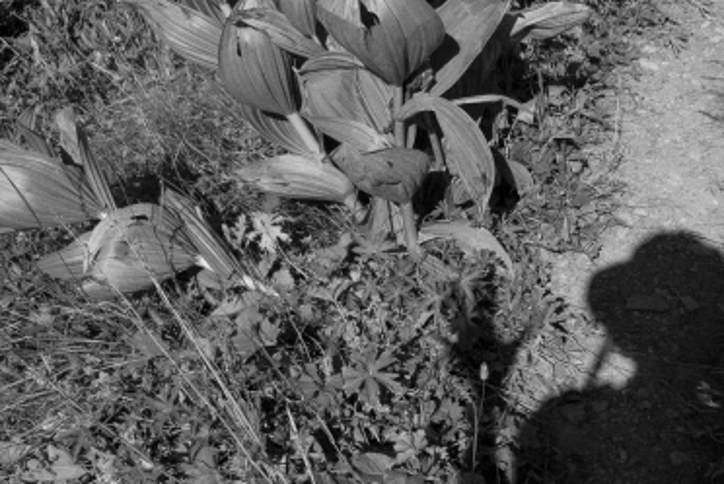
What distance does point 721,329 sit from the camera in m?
3.28

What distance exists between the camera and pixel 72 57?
470cm

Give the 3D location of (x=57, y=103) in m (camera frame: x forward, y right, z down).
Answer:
(4.50, -1.33, -0.61)

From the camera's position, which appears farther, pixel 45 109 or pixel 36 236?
pixel 45 109

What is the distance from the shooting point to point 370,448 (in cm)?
295

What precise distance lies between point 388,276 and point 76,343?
104 centimetres

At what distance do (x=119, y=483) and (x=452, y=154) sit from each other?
52.6 inches

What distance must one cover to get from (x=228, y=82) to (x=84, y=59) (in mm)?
1954

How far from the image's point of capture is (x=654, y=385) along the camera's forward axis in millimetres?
3190

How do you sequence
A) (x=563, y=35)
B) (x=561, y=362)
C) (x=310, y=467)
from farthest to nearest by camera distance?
(x=563, y=35), (x=561, y=362), (x=310, y=467)

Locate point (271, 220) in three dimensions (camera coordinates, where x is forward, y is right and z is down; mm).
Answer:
(3427, -302, -72)

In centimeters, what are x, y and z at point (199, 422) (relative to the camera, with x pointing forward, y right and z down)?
(300, -47, 53)

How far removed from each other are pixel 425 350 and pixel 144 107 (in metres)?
1.74

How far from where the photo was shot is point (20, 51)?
15.7 feet

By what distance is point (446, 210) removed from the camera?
11.4 ft

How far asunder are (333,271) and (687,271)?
1230 mm

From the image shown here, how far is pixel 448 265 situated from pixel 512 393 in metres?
0.48

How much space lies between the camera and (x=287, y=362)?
3.11 meters

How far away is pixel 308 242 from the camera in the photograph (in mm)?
3573

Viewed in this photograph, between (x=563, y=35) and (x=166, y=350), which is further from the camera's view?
(x=563, y=35)

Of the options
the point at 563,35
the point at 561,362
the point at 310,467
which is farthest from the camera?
the point at 563,35

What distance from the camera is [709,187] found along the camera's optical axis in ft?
12.3

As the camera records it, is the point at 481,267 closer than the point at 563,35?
Yes
